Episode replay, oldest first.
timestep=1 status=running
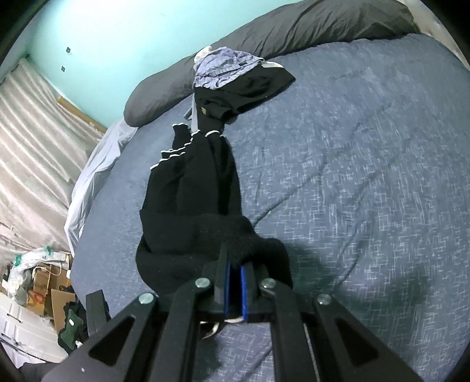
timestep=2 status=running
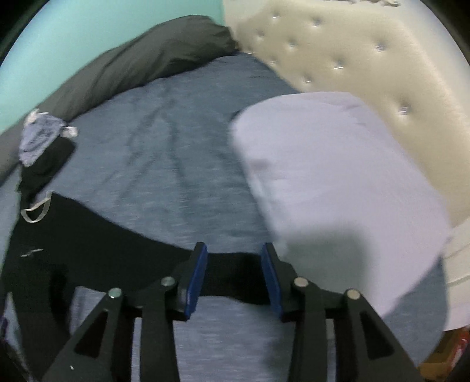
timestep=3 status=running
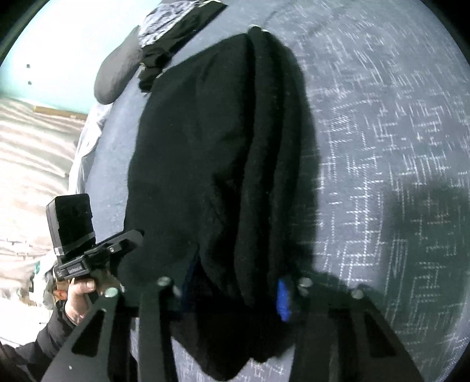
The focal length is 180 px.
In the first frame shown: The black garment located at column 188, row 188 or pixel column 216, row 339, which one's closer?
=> pixel column 216, row 339
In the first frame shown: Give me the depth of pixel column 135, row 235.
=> 44.9 cm
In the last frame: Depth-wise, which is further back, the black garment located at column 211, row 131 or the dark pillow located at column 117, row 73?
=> the dark pillow
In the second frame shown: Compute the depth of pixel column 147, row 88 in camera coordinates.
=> 43.1 cm
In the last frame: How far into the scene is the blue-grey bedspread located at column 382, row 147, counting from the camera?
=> 7.4 cm
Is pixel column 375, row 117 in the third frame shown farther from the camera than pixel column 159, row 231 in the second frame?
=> nope
